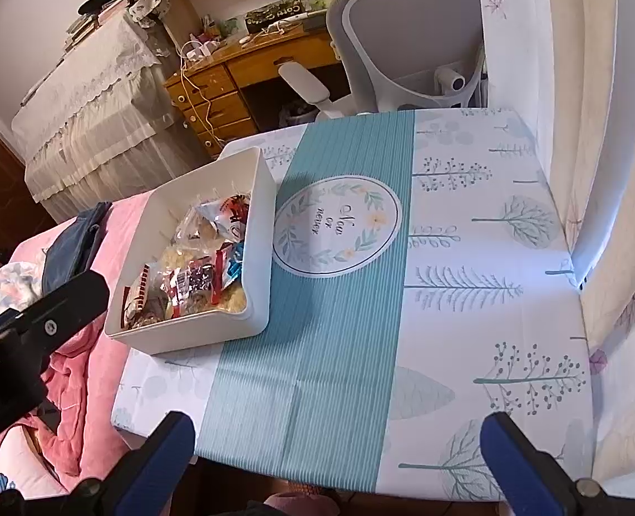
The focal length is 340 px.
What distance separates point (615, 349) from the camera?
26.5cm

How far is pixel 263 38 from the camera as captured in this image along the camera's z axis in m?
1.208

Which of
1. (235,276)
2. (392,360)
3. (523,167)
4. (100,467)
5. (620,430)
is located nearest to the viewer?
(620,430)

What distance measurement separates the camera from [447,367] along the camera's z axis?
336mm

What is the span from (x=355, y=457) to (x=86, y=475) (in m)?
0.675

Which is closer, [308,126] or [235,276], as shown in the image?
[235,276]

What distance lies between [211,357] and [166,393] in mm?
92

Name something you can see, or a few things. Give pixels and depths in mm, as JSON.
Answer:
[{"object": "small table", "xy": [475, 287], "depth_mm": 381}, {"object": "white rectangular bin", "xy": [262, 244], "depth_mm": 474}]

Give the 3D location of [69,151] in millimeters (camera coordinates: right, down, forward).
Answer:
(-1482, -711, 1591)

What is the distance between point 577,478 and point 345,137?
662mm

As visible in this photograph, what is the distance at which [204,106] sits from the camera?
1.451m

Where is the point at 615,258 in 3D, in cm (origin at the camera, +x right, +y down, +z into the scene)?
(28.7, -1.5, 23.8)

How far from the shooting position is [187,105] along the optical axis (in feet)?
4.738

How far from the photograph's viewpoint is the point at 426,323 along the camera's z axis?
37.5cm

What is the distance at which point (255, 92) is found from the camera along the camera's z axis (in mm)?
1496

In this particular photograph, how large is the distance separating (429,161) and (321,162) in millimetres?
198

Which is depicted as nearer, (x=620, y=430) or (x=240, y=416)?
(x=620, y=430)

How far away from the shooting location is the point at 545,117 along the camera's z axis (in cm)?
39.6
